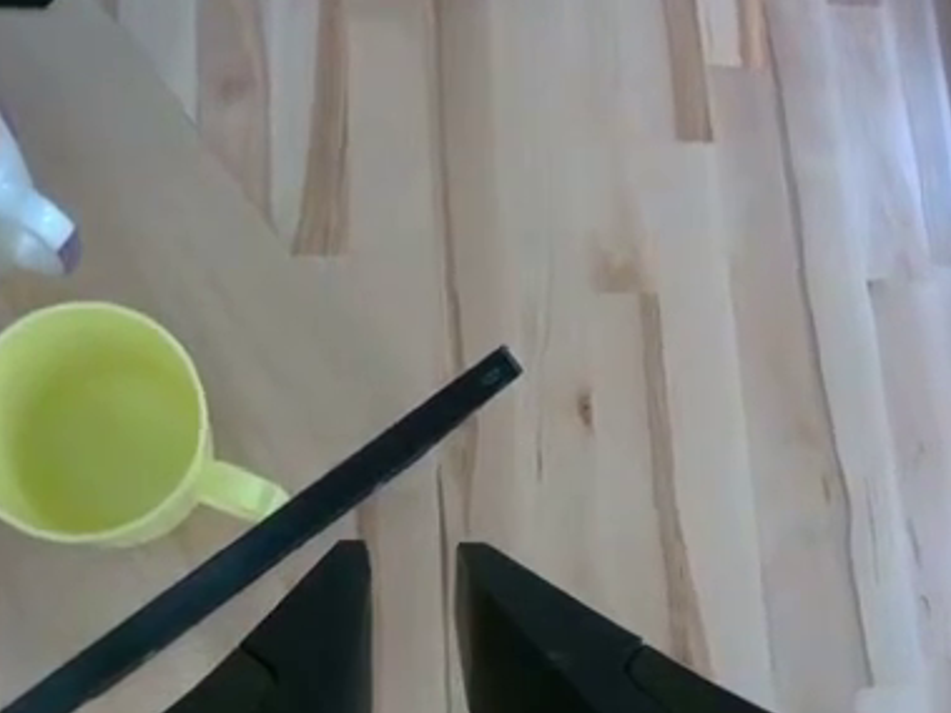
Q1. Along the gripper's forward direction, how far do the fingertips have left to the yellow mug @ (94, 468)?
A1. 239 mm.

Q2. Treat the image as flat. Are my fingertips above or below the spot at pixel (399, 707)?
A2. Above.

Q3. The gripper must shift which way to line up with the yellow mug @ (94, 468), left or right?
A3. Left.

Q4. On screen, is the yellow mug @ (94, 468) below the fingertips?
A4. No.

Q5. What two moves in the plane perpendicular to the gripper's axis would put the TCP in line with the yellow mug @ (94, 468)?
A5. 128 mm left, 85 mm down.

